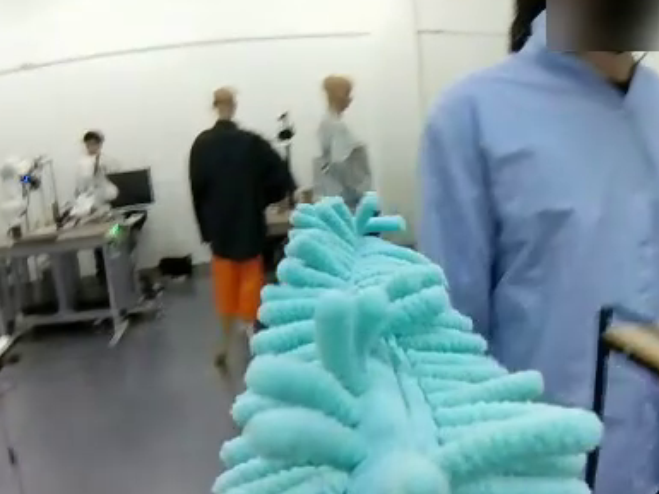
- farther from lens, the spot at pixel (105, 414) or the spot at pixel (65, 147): the spot at pixel (65, 147)
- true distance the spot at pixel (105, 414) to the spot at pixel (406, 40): 4.7 meters
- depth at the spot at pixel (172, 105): 5.8 meters
